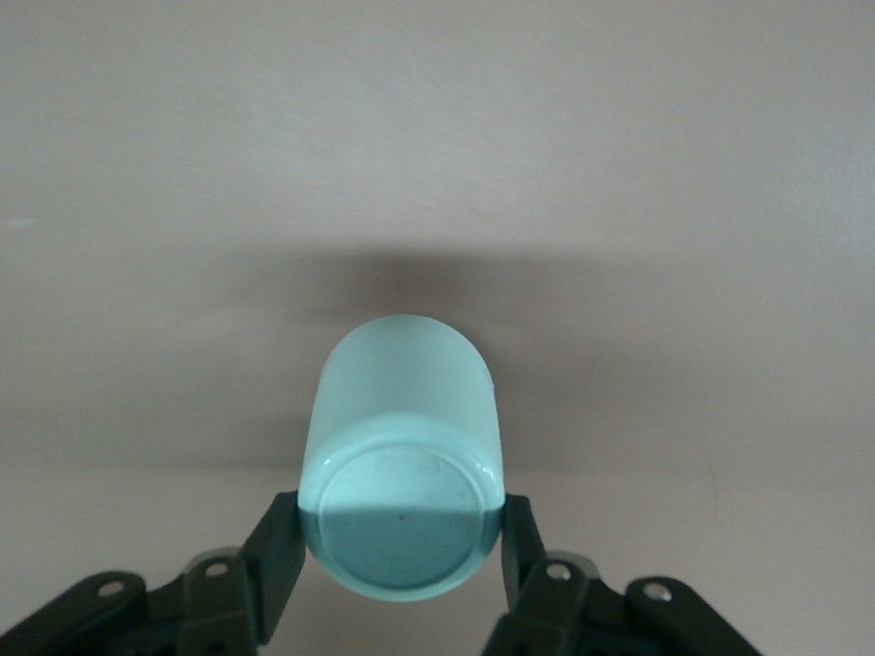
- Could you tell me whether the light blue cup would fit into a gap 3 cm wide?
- no
